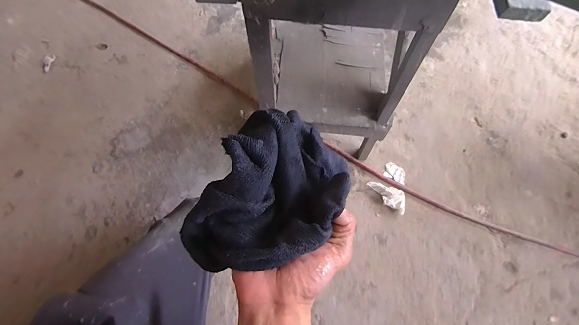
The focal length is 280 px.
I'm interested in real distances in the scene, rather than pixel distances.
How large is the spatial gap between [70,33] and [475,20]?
1706mm

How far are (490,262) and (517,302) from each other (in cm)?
11.7

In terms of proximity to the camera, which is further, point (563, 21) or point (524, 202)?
point (563, 21)

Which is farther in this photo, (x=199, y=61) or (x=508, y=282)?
(x=199, y=61)

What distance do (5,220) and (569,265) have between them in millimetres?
1717

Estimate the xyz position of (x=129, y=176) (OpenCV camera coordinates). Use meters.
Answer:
(-0.528, 0.046, 0.924)

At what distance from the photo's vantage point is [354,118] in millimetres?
747

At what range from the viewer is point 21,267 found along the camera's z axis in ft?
2.642

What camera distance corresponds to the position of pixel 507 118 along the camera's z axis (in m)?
1.017

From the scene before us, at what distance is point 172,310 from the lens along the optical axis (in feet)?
1.615

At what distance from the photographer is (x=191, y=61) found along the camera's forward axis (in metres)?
1.101

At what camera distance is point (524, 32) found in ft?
3.864

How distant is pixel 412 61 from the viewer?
541mm

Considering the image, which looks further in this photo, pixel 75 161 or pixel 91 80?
pixel 91 80

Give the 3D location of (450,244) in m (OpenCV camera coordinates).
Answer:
(0.484, 0.247, 0.845)

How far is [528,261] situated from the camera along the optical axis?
0.836m

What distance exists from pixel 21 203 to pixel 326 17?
107.2cm

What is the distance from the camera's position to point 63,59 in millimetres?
1119

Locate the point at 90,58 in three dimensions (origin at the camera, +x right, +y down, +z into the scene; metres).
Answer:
(-0.798, -0.417, 1.129)

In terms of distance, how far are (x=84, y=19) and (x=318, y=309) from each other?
1460 mm

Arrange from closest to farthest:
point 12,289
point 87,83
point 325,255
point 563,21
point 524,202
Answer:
1. point 325,255
2. point 12,289
3. point 524,202
4. point 87,83
5. point 563,21

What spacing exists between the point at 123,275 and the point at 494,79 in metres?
1.345

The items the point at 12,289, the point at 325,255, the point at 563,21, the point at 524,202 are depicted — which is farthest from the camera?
the point at 563,21
